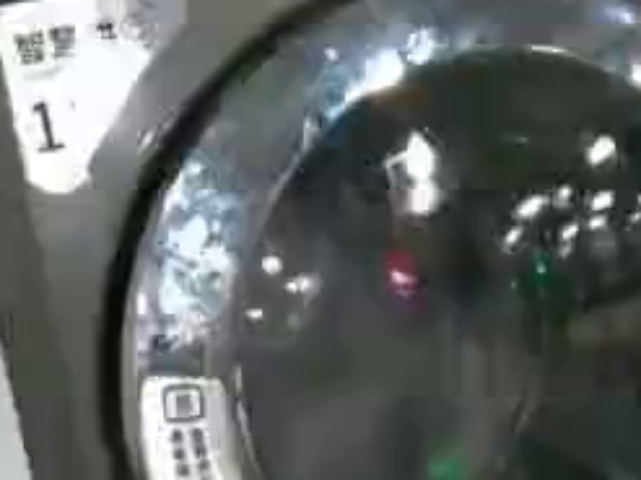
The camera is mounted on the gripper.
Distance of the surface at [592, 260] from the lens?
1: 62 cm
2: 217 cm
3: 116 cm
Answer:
1
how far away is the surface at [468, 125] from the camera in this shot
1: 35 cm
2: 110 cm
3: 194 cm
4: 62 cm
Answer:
4
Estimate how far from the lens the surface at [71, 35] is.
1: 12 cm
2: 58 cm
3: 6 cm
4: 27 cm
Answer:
2
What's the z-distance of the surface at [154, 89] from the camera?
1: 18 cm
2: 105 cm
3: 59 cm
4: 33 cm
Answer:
3
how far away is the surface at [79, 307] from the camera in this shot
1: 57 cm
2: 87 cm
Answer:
1
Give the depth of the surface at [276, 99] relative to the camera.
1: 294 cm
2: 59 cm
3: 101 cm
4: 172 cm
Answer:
2
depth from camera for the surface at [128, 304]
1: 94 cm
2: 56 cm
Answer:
2
